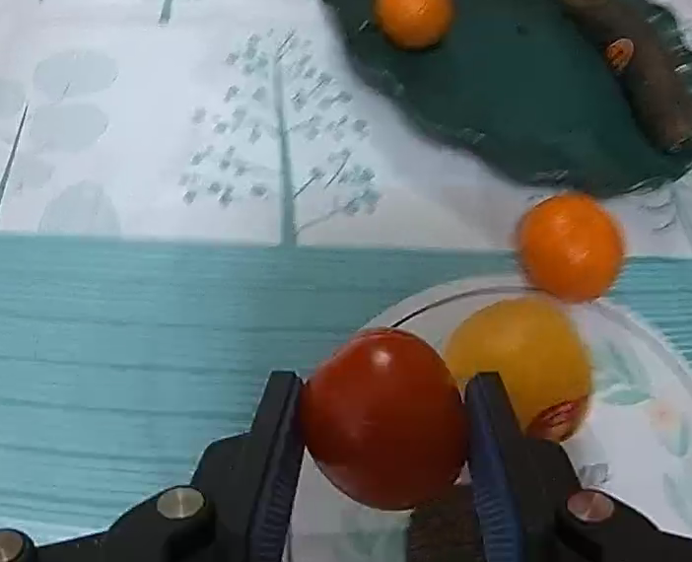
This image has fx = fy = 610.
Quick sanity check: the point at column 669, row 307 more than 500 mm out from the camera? No
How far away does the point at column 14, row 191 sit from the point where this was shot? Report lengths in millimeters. 232 mm
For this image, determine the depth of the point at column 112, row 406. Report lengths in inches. 8 in
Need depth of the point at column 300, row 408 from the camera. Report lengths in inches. 4 in
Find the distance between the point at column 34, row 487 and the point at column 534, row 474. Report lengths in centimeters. 17 cm
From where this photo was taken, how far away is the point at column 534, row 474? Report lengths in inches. 3 in
